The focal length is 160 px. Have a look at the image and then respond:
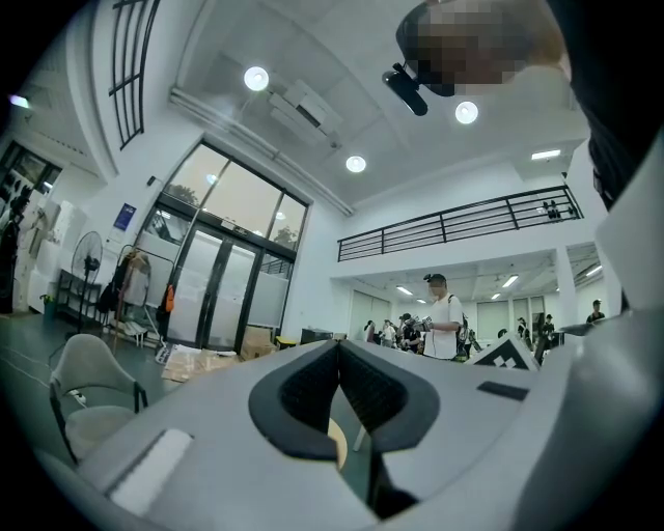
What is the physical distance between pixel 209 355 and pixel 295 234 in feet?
10.795

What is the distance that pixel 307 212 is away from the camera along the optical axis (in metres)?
4.309

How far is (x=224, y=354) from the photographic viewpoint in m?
2.357

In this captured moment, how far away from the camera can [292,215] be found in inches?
159.64

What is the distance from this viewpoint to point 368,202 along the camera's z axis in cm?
446.3

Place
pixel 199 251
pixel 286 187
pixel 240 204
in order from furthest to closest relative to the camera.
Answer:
pixel 286 187
pixel 240 204
pixel 199 251

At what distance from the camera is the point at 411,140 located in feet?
10.031

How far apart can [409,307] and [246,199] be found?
6928mm

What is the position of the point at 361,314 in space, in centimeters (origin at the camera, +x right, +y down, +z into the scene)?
(97.3, 174.5, 515.4)

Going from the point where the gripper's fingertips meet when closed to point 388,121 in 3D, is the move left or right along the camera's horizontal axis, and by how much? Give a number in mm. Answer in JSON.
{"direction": "right", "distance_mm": 1290}

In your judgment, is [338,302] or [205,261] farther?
[338,302]

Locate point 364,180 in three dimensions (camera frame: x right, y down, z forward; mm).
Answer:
(985, -2588, 4503)

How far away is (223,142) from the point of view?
2514 millimetres

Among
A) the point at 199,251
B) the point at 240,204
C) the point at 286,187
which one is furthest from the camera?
the point at 286,187

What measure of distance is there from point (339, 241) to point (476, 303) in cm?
611.0

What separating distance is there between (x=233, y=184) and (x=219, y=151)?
0.918m

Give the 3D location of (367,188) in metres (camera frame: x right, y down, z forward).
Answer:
(1.062, -2.317, 4.461)

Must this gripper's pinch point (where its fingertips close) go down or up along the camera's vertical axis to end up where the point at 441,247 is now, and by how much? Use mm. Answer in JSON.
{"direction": "up", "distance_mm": 363}

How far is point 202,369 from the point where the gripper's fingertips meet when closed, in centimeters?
277.1

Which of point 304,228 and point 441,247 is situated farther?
point 304,228

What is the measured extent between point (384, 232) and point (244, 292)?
3462mm

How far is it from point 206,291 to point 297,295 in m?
1.883

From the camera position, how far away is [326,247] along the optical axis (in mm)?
4360

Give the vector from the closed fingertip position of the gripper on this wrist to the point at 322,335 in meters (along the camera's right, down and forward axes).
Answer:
(-0.234, 1.435, 2.958)

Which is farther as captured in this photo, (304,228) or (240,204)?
(304,228)

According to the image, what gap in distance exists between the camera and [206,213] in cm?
250.3

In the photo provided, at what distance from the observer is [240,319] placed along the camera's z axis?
2.774 meters
